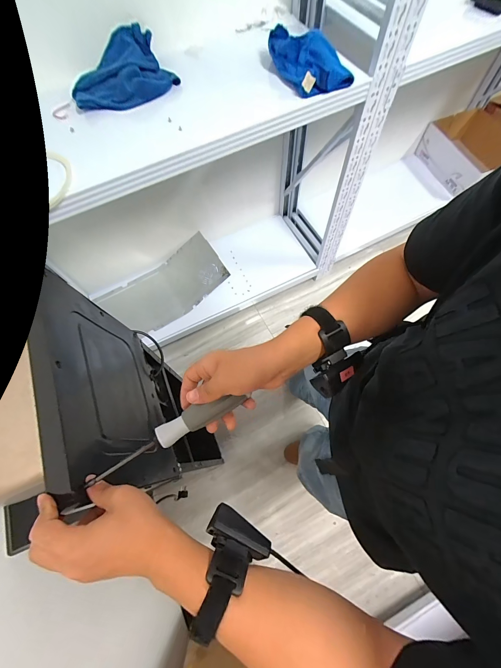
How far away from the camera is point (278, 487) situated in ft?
3.856

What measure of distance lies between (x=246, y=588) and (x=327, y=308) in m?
0.285

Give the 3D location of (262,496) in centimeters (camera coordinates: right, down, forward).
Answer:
(4.7, 65.9, 115.8)

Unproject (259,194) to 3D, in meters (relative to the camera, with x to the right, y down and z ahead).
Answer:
(0.043, -0.663, 1.358)

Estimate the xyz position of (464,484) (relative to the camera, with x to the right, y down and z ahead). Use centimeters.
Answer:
(14.4, 10.1, 19.2)

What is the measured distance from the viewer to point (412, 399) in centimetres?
27.6

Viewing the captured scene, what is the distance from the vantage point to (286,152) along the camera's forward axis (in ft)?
3.696

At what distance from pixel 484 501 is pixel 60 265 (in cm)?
145.3

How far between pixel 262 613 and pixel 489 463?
0.220 metres

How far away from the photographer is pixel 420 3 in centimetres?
62.3

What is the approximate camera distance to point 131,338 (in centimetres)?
62.2

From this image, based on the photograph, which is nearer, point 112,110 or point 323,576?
point 112,110

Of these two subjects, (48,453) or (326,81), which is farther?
(326,81)

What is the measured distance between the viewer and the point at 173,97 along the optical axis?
2.449 ft

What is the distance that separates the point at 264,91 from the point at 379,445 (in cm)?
88.6

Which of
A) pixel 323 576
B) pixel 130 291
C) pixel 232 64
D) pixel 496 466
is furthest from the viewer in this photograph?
pixel 130 291

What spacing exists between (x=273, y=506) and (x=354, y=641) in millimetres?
1018

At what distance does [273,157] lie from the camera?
1126 millimetres

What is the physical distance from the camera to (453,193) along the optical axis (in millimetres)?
1455

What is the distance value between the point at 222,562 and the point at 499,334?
29.7 cm

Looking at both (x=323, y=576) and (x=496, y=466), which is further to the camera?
(x=323, y=576)

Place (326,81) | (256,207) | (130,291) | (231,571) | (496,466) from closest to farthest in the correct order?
(496,466) → (231,571) → (326,81) → (130,291) → (256,207)

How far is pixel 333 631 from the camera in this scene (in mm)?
234
